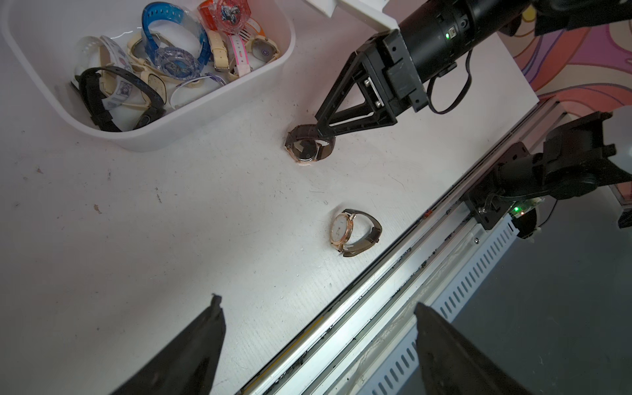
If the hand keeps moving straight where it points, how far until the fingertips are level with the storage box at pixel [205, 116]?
Approx. 19.7 centimeters
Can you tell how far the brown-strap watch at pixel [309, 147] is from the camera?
Approx. 28.0 centimeters
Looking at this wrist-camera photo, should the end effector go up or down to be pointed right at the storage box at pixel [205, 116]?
Up
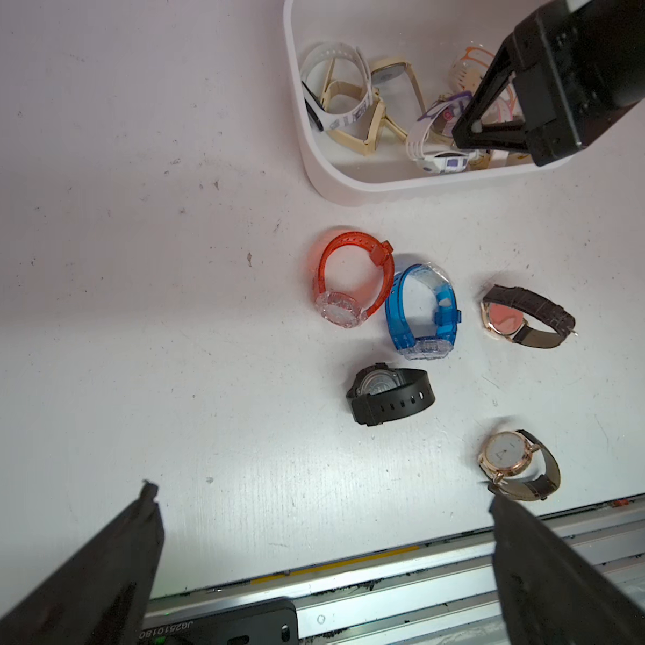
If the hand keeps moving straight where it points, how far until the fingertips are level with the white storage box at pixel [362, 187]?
Approx. 20.7 centimeters
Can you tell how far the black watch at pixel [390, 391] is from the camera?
Approx. 25.5 centimeters
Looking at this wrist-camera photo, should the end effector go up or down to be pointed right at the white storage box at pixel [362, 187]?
Up
